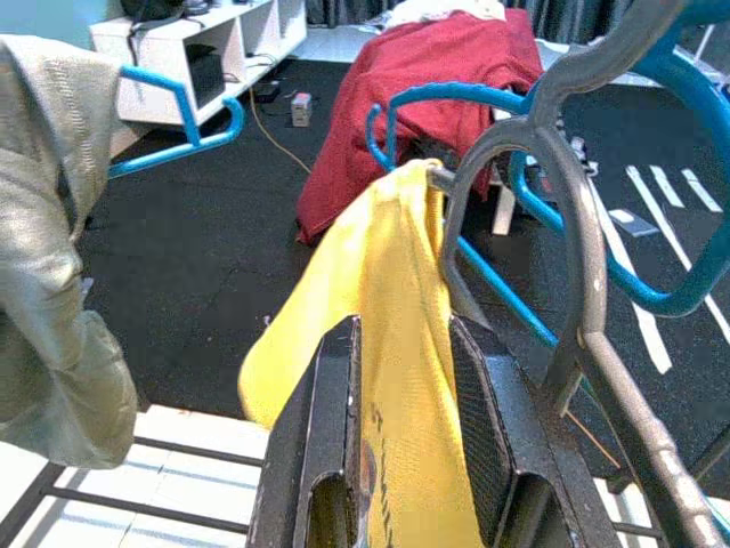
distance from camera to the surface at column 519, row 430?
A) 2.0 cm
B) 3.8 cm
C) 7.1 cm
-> C
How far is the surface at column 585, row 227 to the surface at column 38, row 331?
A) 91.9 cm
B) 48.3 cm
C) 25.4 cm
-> C
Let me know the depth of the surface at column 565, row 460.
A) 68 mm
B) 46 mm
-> A
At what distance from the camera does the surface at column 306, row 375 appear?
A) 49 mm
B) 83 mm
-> B
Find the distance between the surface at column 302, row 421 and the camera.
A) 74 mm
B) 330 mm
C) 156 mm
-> A
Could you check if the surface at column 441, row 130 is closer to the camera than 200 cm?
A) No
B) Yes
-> B
